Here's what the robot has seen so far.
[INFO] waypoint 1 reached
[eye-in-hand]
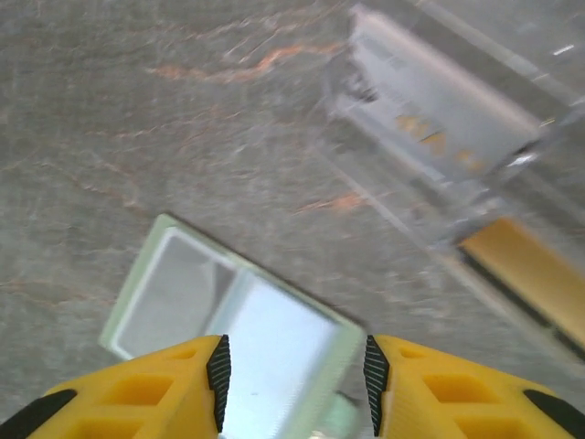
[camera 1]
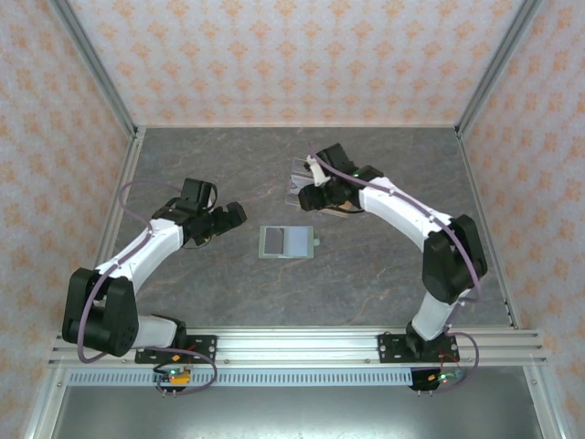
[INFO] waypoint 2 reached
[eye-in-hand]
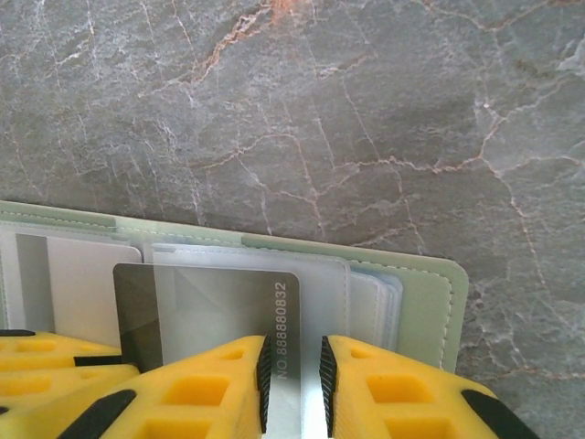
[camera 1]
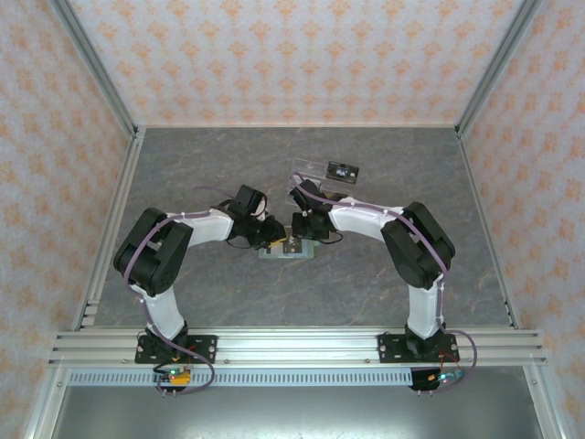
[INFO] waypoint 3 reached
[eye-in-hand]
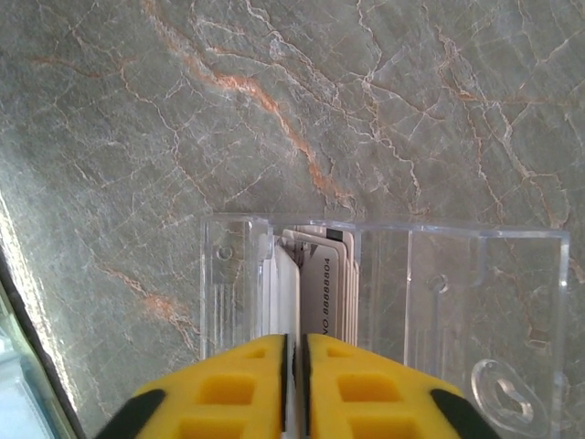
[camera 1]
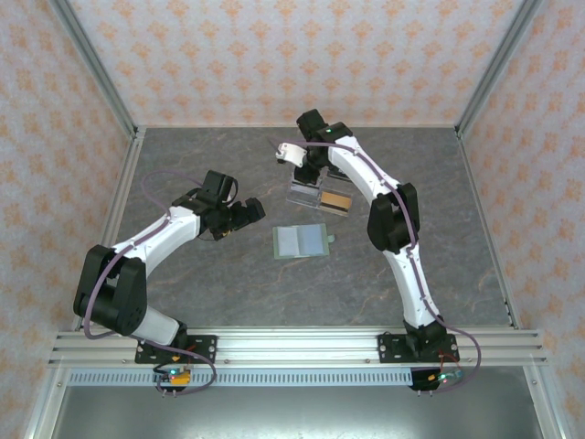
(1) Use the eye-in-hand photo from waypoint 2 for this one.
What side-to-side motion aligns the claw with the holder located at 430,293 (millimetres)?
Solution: Right: 31mm.
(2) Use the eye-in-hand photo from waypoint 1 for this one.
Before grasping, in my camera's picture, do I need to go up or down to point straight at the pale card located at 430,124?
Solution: Up.
